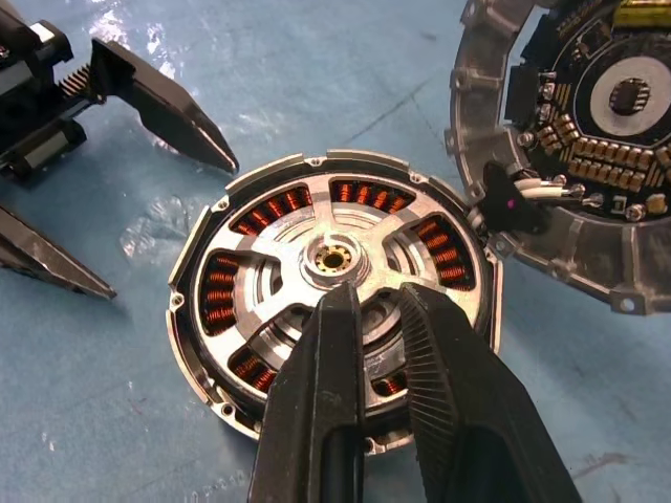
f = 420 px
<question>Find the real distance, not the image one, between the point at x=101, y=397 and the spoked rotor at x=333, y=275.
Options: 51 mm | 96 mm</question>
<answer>96 mm</answer>
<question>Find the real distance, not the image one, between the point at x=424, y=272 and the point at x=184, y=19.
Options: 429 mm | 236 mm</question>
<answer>236 mm</answer>
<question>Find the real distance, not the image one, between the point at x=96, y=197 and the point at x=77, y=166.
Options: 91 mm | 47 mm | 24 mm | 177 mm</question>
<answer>24 mm</answer>
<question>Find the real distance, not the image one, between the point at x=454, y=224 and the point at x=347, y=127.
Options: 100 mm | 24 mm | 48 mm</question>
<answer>100 mm</answer>
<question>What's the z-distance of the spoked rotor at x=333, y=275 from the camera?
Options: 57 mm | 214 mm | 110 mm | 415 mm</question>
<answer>110 mm</answer>
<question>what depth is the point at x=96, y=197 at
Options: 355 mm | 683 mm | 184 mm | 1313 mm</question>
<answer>184 mm</answer>
